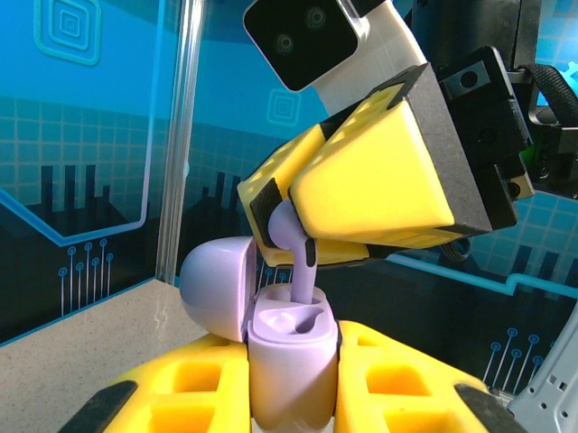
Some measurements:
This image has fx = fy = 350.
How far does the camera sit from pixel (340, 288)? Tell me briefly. The z-distance from the camera to pixel (340, 288) is 0.788 m.
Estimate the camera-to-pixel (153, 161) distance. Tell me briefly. The depth of pixel (153, 161) is 0.828 m.
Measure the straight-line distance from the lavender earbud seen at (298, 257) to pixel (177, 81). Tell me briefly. Straight-line distance, the lavender earbud seen at (298, 257) to pixel (177, 81): 0.839 m.
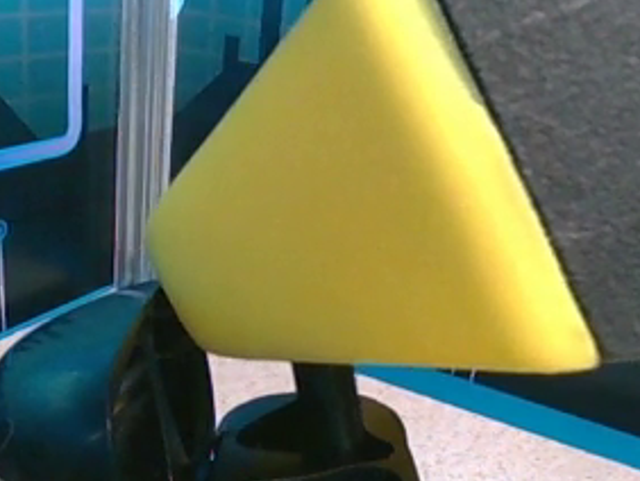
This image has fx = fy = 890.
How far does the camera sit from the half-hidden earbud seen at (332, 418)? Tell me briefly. The z-distance from the camera to the half-hidden earbud seen at (332, 418) is 0.085 m.
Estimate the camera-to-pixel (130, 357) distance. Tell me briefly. The depth of pixel (130, 357) is 0.072 m.
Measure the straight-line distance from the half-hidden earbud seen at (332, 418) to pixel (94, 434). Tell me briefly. Straight-line distance, the half-hidden earbud seen at (332, 418) to pixel (94, 434): 0.028 m.
